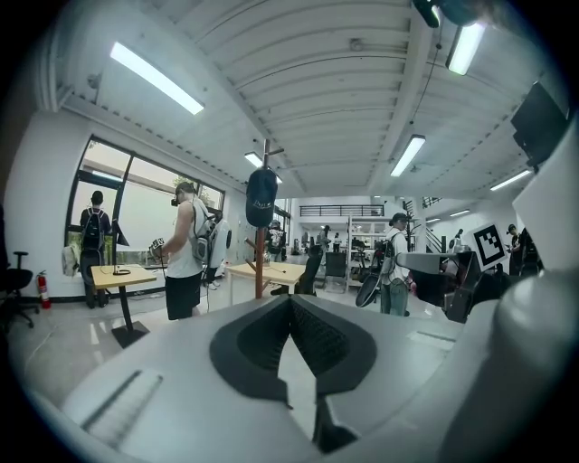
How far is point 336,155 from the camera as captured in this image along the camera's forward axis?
7.843 ft

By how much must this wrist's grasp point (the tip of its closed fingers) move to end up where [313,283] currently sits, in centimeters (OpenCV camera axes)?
(32.1, 65.8, 162.5)

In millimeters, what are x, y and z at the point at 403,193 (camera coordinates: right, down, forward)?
(3501, -1121, 3389)

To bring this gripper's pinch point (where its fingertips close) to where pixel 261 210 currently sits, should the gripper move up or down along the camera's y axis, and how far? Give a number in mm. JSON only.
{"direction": "up", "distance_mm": 142}

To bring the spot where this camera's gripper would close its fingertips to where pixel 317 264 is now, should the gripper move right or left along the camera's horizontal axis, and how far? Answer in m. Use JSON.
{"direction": "right", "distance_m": 0.366}

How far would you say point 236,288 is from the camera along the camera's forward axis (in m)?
2.937

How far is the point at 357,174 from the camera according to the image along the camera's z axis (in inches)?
118.57

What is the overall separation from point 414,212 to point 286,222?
4.767 m

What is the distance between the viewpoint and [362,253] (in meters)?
2.763

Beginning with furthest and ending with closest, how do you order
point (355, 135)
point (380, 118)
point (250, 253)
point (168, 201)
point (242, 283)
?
point (250, 253)
point (242, 283)
point (168, 201)
point (355, 135)
point (380, 118)

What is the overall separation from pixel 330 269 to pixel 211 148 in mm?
3629

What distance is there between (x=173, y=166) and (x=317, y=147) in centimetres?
297.6

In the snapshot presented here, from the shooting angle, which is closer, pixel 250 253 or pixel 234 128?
pixel 234 128

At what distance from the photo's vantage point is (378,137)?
1702mm

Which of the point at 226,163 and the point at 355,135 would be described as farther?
the point at 226,163

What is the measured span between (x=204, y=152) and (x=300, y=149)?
1.965 metres

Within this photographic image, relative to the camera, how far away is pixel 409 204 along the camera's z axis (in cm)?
686.3

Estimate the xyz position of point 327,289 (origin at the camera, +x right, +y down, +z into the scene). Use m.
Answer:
(0.963, 1.469, 3.132)

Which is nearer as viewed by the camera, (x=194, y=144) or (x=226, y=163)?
(x=194, y=144)

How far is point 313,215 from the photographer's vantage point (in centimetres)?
610.7

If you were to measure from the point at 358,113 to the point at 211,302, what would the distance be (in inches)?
150.96

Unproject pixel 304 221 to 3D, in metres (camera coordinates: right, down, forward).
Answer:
(0.706, -0.423, 6.119)

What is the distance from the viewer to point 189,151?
87.96 inches

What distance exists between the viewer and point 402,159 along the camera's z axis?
64.98 inches

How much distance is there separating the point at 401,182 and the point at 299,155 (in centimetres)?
277.0

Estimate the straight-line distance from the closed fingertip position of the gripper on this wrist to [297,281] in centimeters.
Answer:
149.7

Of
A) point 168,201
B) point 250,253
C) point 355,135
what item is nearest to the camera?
point 355,135
